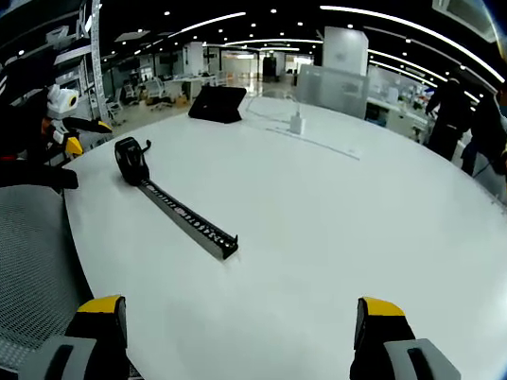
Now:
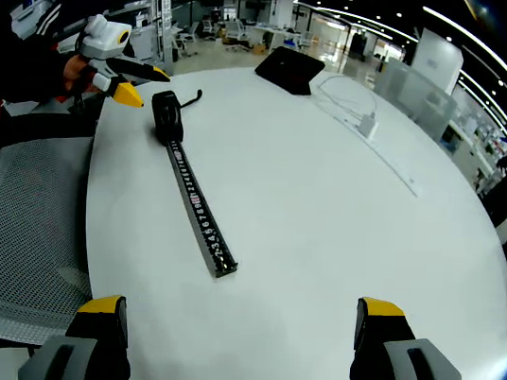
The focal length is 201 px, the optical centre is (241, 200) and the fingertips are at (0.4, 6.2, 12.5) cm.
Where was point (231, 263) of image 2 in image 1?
[232, 241]
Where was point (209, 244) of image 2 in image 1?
[206, 235]
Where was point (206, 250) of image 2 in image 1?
[205, 240]
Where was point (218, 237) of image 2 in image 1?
[212, 228]
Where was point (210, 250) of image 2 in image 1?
[209, 239]
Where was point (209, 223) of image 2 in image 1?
[199, 222]
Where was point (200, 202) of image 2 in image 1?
[184, 212]
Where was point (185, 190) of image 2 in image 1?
[169, 208]
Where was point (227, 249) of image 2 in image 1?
[223, 232]
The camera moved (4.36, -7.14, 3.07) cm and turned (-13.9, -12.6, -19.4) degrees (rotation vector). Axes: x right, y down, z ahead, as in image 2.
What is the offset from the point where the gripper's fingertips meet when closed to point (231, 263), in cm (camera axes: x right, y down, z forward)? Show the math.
Match in image 1: (232, 241)
Lens distortion: small
With the camera's turn undone = (232, 241) rotated by (13.9, 12.6, 19.4) degrees = (271, 195)
Shift in y = 195 - 263 = -68 px
Pixels from centre = 195 - 200 = -5 px
Depth = (focal length × move down - pixels from centre × move ahead) / shift = (201 × (-7.14) - (-5) × 3.07) / (-68) = (-1435.14 - (-15.35)) / (-68) = -1419.79 / (-68) = 20.9 cm
Right of the camera ≈ -1.1 cm
Down from the camera ≈ 6.8 cm
Offset = (right, down, depth) - fingertips = (-1.1, 6.8, 20.9) - (0.4, 6.2, 12.5) = (-1.5, 0.6, 8.4) cm
If I closed now, would that point be between the fingertips? no
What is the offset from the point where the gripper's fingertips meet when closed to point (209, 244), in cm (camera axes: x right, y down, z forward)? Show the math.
Match in image 1: (206, 235)
Lens distortion: small
With the camera's turn undone = (206, 235) rotated by (13.9, 12.6, 19.4) degrees = (249, 181)
Shift in y = 181 - 244 = -63 px
Pixels from centre = 181 - 200 = -19 px
Depth = (focal length × move down - pixels from centre × move ahead) / shift = (201 × (-7.14) - (-19) × 3.07) / (-63) = (-1435.14 - (-58.33)) / (-63) = -1376.81 / (-63) = 21.9 cm
Right of the camera ≈ -3.6 cm
Down from the camera ≈ 4.9 cm
Offset = (right, down, depth) - fingertips = (-3.6, 4.9, 21.9) - (0.4, 6.2, 12.5) = (-4.0, -1.3, 9.4) cm
If I closed now, would that point be between the fingertips? no
